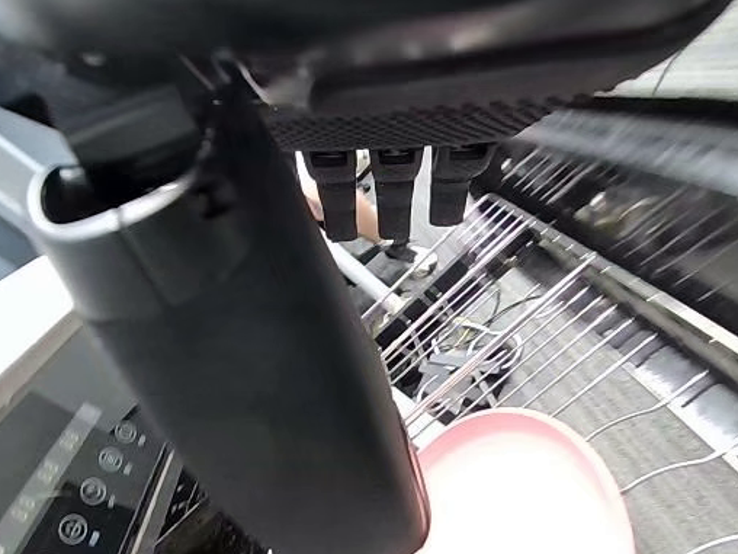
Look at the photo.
> Give me the depth of the door near (44, 531).
Options: 21 inches | 9 inches | 14 inches
9 inches
> How far is the spot at (148, 208) from where the picture was taken?
Options: 1 inch | 2 inches
2 inches
> Roughly how far is the door near (44, 531) from the spot at (173, 22) in the actual scene?
Options: 11 inches | 24 inches | 35 inches | 17 inches
11 inches
> Which object has the greater depth, the spot at (99, 388) or the spot at (173, 22)?
Options: the spot at (99, 388) | the spot at (173, 22)
the spot at (99, 388)
> How much distance separates the camera from the spot at (369, 375)?
Options: 11 inches | 6 inches | 3 inches | 21 inches
3 inches
> What's the distance from my viewpoint to the spot at (269, 274)?
Options: 10 inches | 21 inches | 5 inches | 2 inches
2 inches
